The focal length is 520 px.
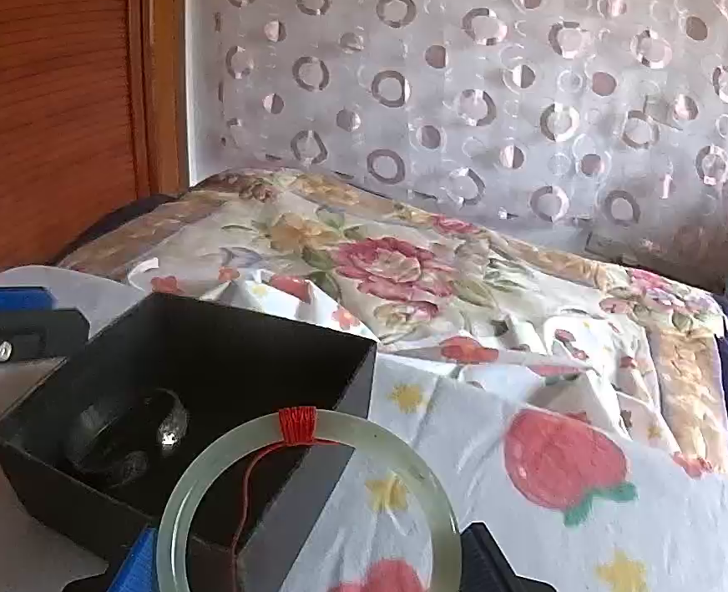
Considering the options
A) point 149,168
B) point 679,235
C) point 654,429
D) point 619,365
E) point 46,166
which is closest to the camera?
point 654,429

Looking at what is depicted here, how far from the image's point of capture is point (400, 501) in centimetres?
22.9

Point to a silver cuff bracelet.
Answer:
[154,428]

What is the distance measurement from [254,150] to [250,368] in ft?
6.868

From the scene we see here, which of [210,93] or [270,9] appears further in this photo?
[210,93]

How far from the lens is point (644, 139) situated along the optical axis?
166.7 centimetres

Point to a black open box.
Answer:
[230,357]

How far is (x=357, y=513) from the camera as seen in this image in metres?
0.221

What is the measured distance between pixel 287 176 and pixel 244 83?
952 mm

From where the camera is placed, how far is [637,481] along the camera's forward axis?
254 mm

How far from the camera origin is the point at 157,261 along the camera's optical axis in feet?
2.932

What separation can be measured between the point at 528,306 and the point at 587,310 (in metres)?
0.153

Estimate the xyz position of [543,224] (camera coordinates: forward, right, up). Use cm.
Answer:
(196.2, 71.4, 30.7)

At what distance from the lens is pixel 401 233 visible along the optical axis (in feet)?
4.052

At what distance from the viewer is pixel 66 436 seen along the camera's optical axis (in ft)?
0.680

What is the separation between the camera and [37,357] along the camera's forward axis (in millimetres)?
148

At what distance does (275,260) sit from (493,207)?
1223 mm

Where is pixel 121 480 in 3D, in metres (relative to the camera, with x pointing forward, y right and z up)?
(0.207, -0.112, -0.082)
